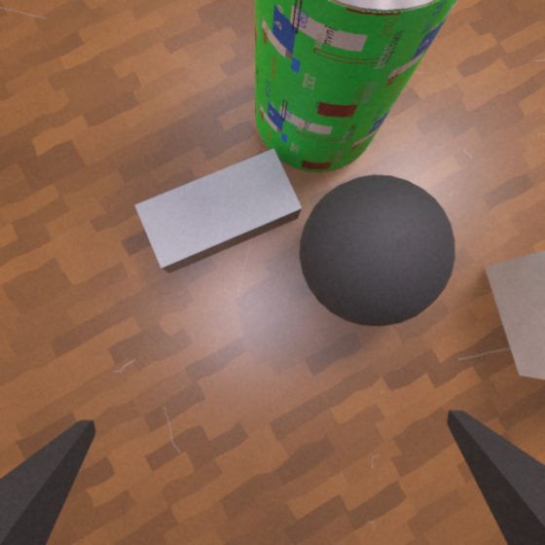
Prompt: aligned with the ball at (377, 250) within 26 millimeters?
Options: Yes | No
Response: No

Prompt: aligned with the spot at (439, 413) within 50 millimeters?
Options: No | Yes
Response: No

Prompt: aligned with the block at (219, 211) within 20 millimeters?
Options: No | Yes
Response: No

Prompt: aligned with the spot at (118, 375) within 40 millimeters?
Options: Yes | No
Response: No

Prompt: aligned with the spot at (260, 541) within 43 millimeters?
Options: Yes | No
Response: No

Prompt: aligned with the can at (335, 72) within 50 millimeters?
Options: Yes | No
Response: No

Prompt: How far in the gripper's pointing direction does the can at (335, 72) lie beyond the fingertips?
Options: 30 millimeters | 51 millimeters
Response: 51 millimeters

